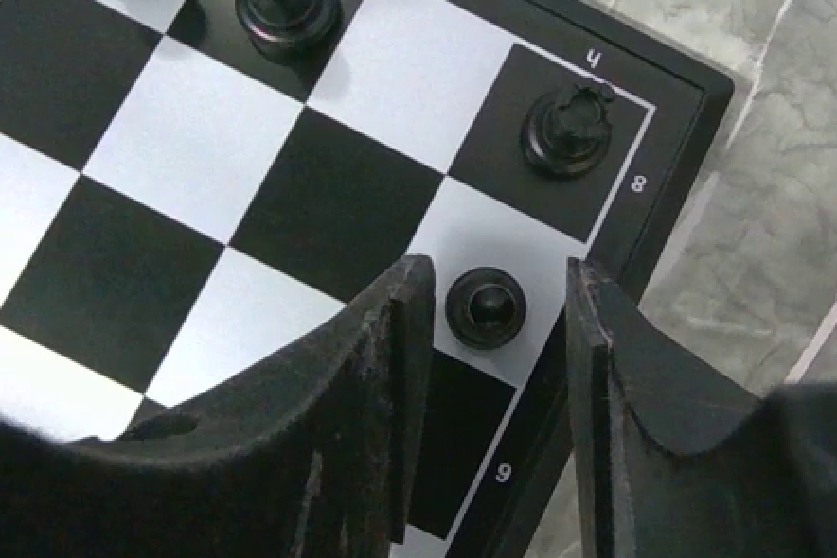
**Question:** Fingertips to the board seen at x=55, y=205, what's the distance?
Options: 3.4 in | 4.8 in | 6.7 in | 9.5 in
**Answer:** 3.4 in

